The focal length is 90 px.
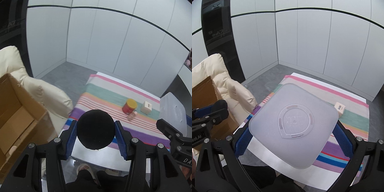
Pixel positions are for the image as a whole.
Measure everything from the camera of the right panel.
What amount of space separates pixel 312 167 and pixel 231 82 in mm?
586

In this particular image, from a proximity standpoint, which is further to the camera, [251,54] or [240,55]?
[251,54]

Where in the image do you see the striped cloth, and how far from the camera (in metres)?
[352,121], 0.341 metres

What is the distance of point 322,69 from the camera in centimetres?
121.3

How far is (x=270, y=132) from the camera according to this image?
8.8 centimetres

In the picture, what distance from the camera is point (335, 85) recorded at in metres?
1.21

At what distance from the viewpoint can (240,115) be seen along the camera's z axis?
0.46m

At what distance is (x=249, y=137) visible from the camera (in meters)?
0.09

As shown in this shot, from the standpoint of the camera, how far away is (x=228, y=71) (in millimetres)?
964

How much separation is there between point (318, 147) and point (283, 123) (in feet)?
0.15

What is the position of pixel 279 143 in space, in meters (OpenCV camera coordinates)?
(-0.010, 0.048, 0.083)

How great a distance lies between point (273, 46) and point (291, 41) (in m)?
0.35

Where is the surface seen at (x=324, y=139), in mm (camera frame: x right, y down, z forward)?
(37, 45, 82)

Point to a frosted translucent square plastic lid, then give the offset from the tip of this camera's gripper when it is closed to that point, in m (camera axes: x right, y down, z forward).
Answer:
[294,122], offset (-0.002, -0.005, -0.039)

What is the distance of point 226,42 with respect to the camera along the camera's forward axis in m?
0.76

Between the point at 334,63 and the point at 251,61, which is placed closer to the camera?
the point at 334,63

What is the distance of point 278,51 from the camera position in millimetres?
1516

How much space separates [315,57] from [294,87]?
1.24 meters

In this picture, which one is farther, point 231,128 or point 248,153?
point 248,153
